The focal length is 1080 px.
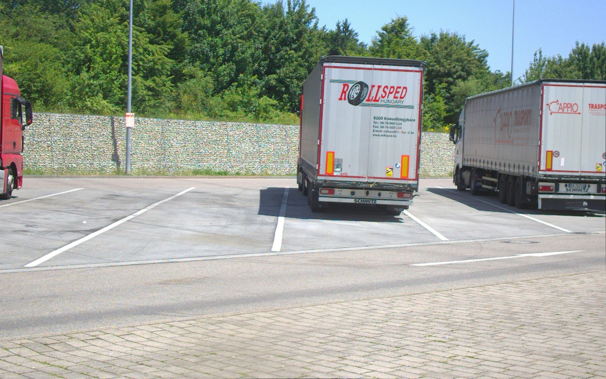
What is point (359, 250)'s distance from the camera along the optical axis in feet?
64.2

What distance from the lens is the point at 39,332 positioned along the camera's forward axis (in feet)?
30.9

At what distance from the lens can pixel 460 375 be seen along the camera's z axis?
742 centimetres

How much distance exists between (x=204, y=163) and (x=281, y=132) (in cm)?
559

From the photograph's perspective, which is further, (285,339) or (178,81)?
(178,81)

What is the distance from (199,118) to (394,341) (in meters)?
44.9

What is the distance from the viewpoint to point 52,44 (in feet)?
164

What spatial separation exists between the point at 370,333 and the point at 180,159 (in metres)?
42.2

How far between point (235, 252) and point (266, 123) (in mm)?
36358

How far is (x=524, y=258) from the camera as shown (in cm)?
1786

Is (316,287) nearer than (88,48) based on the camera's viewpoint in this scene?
Yes

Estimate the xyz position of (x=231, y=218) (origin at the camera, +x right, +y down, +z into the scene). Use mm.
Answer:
(-1671, 769, 25919)

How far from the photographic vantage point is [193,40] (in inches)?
2178

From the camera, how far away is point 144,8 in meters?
55.4

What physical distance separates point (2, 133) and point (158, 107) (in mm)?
24472

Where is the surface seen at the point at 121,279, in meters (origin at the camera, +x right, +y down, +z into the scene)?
(-2.32, 1.20, 13.98)

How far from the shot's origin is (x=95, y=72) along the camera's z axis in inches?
1970

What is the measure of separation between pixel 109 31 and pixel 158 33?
2.38m

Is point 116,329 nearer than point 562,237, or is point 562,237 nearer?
point 116,329

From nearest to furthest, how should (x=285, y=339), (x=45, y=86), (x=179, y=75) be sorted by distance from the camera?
(x=285, y=339) → (x=45, y=86) → (x=179, y=75)

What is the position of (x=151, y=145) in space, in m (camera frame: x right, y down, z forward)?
(-6.82, -1.81, 49.47)

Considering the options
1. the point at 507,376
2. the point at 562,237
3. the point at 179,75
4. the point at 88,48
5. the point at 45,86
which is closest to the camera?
the point at 507,376

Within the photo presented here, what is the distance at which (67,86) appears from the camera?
48.9 metres
